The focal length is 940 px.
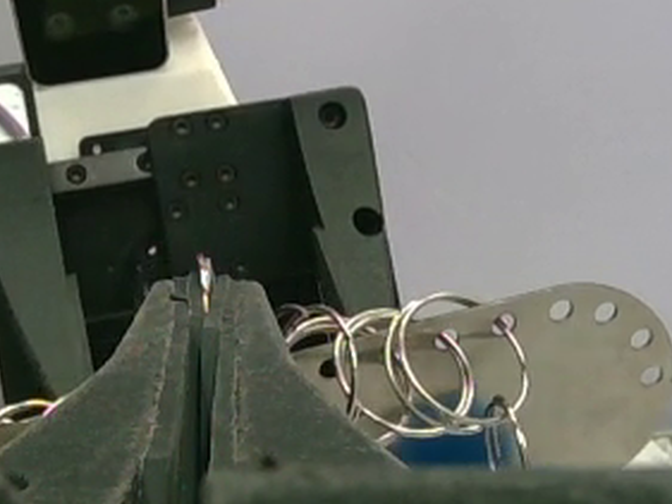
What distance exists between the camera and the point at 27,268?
0.722 ft

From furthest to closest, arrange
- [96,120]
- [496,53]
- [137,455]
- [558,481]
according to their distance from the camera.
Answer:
[496,53] > [96,120] > [137,455] > [558,481]

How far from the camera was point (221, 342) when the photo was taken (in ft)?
0.374

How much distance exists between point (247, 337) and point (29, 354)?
11.4 cm

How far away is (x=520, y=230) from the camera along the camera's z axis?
80.4 cm

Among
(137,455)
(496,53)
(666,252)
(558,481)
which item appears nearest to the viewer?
(558,481)

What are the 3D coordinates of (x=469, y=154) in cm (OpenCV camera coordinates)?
(10.8, -8.1, 77.6)

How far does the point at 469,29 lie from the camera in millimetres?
739

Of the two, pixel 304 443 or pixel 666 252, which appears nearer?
pixel 304 443

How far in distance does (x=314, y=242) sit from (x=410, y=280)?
573mm

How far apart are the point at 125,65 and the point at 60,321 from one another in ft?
0.289

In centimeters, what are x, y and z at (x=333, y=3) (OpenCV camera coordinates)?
(-0.2, -19.3, 71.9)

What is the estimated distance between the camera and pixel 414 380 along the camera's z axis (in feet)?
0.625

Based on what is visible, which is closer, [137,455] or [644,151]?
[137,455]

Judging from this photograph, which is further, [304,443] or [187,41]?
[187,41]

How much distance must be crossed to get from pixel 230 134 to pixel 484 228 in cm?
57.0

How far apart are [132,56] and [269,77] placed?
476 mm

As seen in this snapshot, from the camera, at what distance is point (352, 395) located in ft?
0.635

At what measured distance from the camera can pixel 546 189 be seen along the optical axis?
0.794m

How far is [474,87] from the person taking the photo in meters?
0.756

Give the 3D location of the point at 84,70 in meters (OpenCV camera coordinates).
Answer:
(-0.073, -0.053, 0.264)

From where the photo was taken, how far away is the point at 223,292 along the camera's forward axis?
0.136 metres
